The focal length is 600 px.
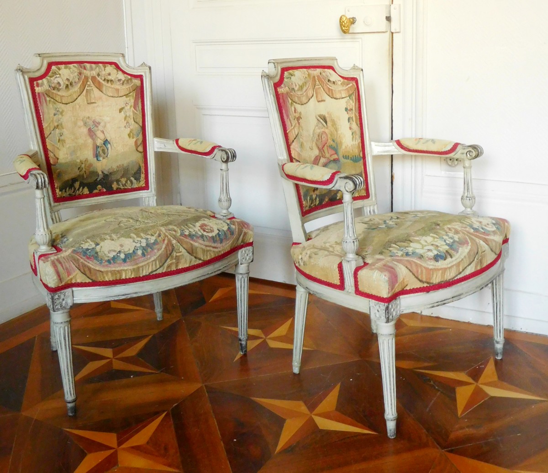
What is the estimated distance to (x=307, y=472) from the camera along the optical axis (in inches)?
56.2

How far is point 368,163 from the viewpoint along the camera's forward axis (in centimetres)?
194

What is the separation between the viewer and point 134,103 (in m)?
1.98

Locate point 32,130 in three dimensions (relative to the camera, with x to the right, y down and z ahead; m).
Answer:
(-0.72, -0.31, 1.77)

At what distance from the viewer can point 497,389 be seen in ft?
5.72

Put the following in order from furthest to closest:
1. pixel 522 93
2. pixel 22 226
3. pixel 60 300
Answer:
1. pixel 22 226
2. pixel 522 93
3. pixel 60 300

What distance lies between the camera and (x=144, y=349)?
204cm

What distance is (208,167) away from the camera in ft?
8.55

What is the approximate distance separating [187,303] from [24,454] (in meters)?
0.98

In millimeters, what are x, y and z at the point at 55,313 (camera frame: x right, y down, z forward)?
(-563, 197, 1541)

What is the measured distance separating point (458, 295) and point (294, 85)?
2.50ft

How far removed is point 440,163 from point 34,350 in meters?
1.54

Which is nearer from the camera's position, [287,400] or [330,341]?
[287,400]

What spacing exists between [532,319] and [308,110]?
107cm

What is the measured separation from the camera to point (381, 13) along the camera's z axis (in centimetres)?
207

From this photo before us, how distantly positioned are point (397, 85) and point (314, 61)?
0.39 metres

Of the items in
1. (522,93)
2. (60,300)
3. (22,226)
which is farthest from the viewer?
(22,226)

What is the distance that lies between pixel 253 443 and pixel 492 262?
0.81 metres

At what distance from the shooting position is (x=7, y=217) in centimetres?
224

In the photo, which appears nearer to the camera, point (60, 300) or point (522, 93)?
point (60, 300)

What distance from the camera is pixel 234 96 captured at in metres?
2.46

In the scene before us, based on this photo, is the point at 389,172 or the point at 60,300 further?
the point at 389,172

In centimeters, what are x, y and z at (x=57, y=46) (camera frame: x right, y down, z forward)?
(-84, -74, 234)
